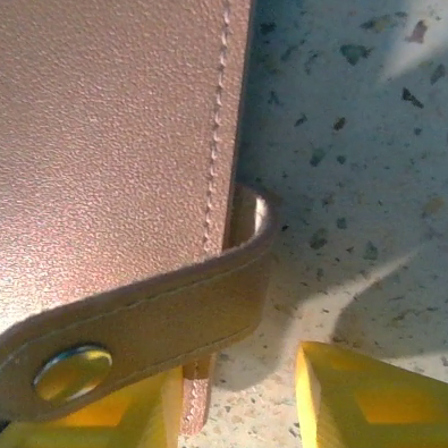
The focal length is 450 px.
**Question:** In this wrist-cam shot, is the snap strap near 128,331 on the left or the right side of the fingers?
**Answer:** left

